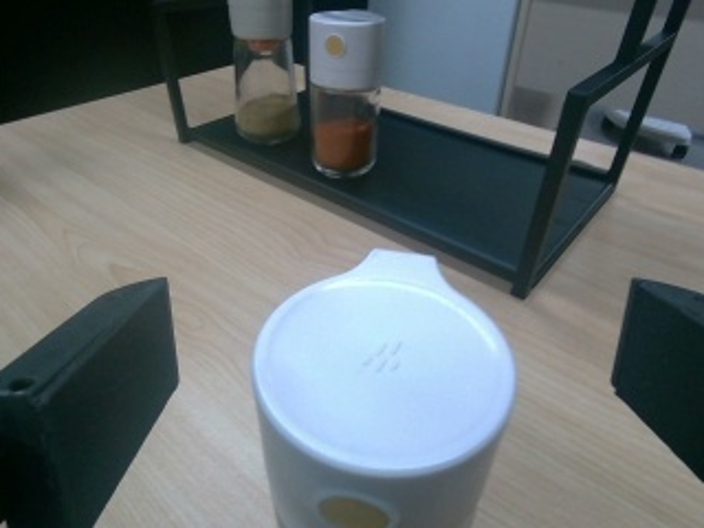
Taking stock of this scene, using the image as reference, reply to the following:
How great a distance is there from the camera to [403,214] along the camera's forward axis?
1.330 feet

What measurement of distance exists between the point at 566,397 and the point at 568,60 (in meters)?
1.629

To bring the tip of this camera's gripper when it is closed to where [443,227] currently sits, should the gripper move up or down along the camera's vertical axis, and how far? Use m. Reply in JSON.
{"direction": "up", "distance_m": 0.036}

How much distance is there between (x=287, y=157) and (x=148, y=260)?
0.609 ft

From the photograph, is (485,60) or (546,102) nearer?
(485,60)

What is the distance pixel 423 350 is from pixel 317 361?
0.025 meters

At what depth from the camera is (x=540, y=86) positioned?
5.540 feet

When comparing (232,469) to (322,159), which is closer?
(232,469)

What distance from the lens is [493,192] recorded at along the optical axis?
44.0 cm

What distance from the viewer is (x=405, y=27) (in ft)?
6.111

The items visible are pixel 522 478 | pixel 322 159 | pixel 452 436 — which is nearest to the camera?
pixel 452 436

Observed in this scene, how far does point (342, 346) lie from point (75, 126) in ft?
2.021

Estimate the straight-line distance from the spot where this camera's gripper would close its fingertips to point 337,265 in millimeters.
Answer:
243

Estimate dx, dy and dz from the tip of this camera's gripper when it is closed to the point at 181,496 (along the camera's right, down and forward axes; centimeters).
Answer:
(-8.8, 10.1, 10.9)

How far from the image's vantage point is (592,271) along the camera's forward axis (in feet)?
1.204

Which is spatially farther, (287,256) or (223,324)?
(287,256)

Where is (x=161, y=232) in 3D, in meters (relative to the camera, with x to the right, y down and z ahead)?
(-0.158, -0.027, 0.398)

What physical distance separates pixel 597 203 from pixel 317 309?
0.391 m

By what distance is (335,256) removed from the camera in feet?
1.193

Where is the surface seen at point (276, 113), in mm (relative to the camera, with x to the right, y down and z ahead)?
(-79, -156, 496)

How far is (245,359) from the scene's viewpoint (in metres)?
0.283

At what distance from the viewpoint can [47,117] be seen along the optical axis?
616mm

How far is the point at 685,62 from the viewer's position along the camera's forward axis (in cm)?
136.3

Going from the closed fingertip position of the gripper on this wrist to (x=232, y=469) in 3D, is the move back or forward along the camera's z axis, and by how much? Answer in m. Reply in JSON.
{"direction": "forward", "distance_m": 0.120}

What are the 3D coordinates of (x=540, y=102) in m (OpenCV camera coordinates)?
(0.791, -0.680, 2.006)

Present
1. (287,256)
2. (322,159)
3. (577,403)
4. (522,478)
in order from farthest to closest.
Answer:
1. (322,159)
2. (287,256)
3. (577,403)
4. (522,478)

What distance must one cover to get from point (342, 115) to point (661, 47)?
24.4 cm
